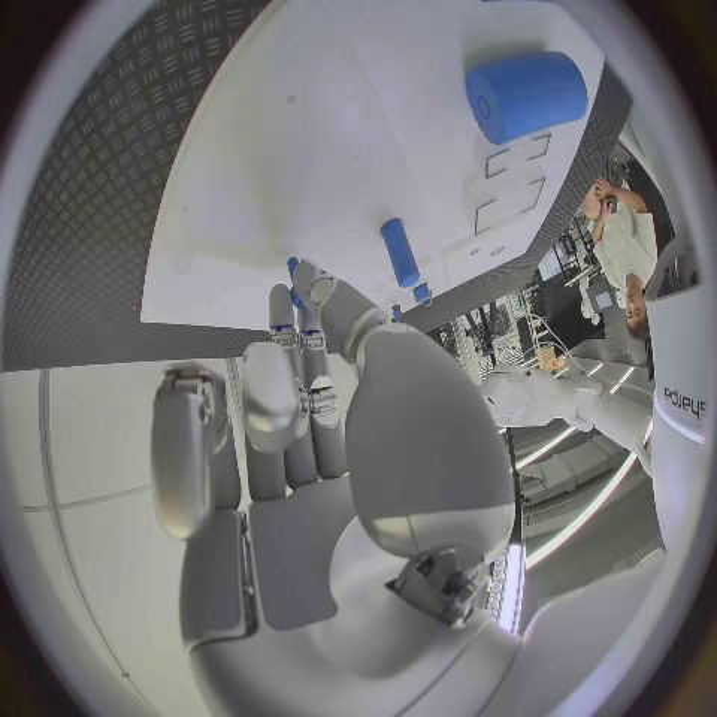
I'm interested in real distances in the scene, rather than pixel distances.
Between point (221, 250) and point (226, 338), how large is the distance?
0.165 metres

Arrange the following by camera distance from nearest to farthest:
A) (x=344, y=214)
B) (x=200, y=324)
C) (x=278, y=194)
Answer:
1. (x=278, y=194)
2. (x=344, y=214)
3. (x=200, y=324)

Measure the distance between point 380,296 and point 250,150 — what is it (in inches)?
9.10

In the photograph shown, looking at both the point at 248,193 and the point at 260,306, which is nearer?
the point at 248,193

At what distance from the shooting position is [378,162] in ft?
0.307

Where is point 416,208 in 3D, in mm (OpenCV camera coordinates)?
(50, -92, 135)

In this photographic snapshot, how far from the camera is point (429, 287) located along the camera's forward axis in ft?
0.952

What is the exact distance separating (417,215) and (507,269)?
1.081 feet

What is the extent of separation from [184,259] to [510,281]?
0.624 meters

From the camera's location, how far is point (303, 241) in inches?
5.47

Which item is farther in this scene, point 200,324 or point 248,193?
point 200,324

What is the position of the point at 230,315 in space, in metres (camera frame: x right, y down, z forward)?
(-0.135, -0.037, 0.200)

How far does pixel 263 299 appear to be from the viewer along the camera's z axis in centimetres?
19.5

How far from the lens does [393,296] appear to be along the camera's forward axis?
0.966 ft

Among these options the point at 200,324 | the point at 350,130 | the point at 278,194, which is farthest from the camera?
the point at 200,324

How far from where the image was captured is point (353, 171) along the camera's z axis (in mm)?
96

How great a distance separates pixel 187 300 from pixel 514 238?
1.269 ft

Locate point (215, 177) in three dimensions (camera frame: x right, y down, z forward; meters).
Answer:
(-0.066, -0.071, 0.070)

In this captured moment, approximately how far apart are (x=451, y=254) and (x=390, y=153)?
6.27 inches

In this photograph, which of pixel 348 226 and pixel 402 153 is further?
pixel 348 226

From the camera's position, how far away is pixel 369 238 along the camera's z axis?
157mm

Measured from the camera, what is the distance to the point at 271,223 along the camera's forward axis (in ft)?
0.368

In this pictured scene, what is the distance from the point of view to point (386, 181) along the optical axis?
0.107 metres
